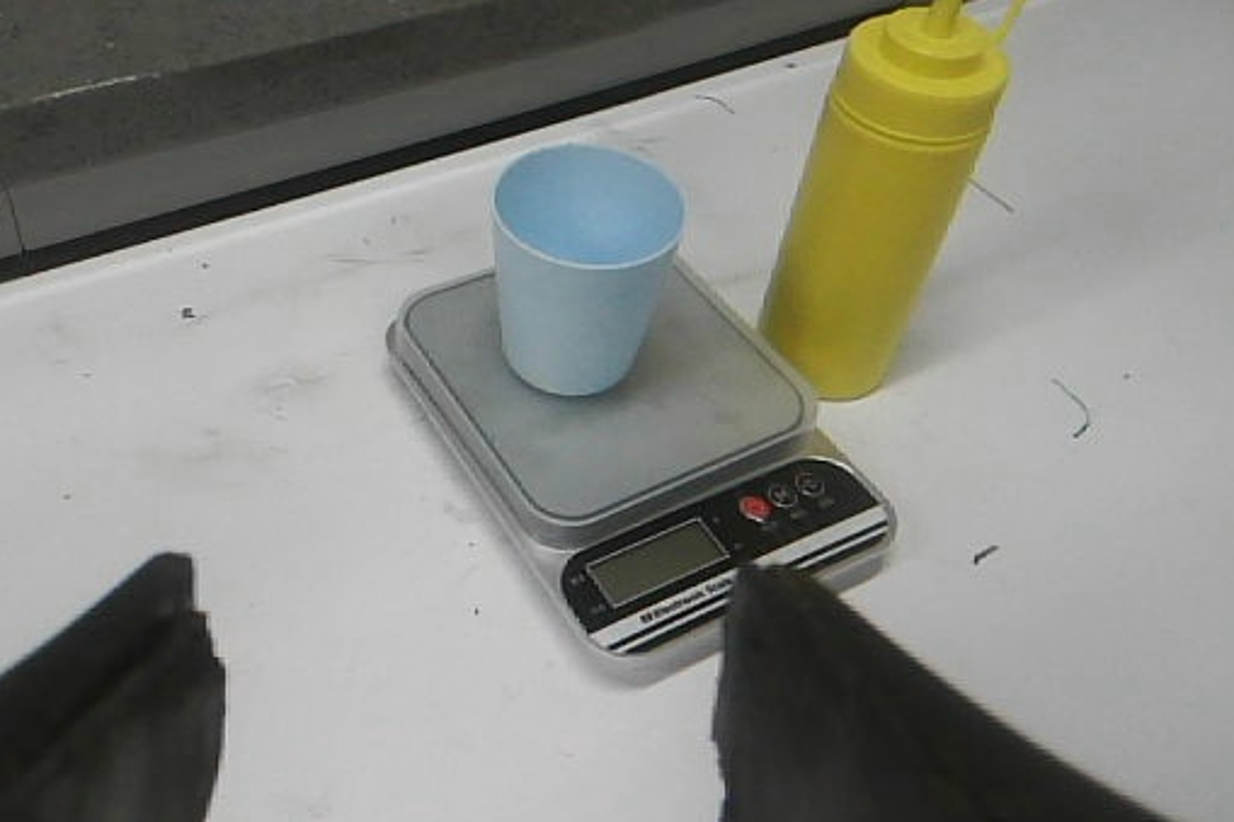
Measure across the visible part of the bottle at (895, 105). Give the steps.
True size: about 6.0 cm
Edge pixels: (834, 80), (982, 141)
Size in the image = sqrt((982 - 834)^2 + (141 - 80)^2) = 160 px
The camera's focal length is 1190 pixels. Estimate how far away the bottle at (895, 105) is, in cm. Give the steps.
Distance = focal length * true size / size in the image = 1190 * 6.0 / 160 = 44.6 cm
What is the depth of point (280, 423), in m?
0.528
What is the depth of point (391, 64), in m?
0.614
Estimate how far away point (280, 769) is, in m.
0.414
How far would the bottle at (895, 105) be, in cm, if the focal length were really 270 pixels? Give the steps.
Distance = focal length * true size / size in the image = 270 * 6.0 / 160 = 10.1 cm
